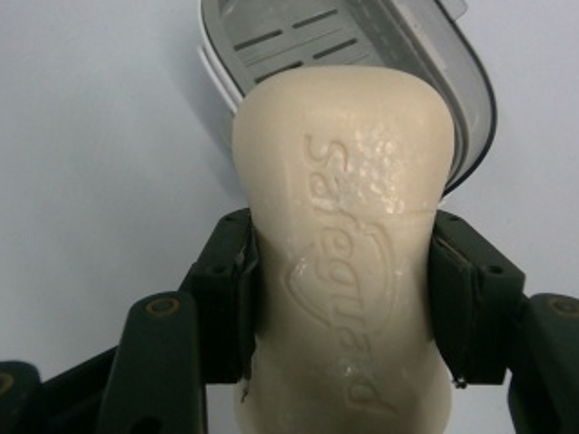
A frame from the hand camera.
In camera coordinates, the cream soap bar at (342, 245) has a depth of 6.8 centimeters.
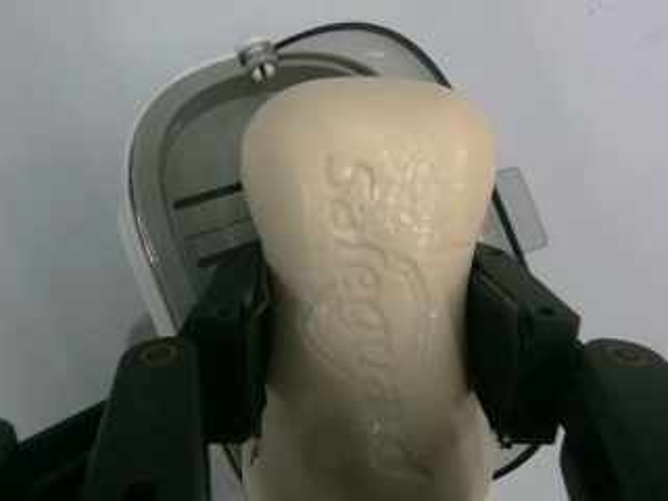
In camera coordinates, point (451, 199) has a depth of 7.0 centimeters.
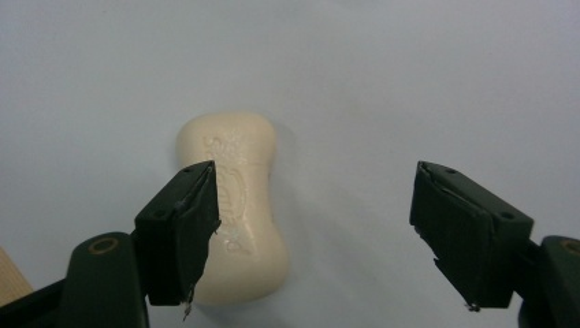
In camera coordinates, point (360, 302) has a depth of 15.1 centimeters.
